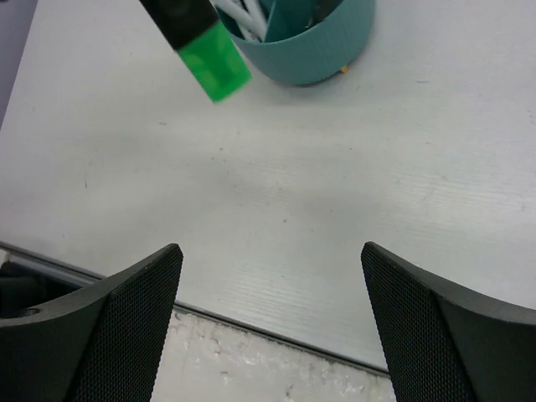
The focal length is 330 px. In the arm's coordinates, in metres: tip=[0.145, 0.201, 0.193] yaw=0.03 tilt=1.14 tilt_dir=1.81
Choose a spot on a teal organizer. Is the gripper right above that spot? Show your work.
Teal organizer: pixel (322, 50)
Going straight down, the gripper lands at: (353, 263)
Error right in the picture: about -0.004 m
Error up in the picture: about 0.188 m
Picture right, in the arm's axes = (cos(yaw), sin(yaw)) = (cos(0.03), sin(0.03)) = (1.000, 0.030)
Picture up, in the arm's axes = (-sin(yaw), cos(yaw)) = (-0.030, 1.000)
Move = error right * picture right + error up * picture up = -0.004 * (1.000, 0.030) + 0.188 * (-0.030, 1.000) = (-0.010, 0.188) m
Target = tip + move = (0.145, 0.201) + (-0.010, 0.188) = (0.135, 0.389) m
Distance to move = sqrt((-0.010)^2 + 0.188^2) = 0.188 m
Lined up (within 0.02 m)? 0.188 >= 0.02, so no
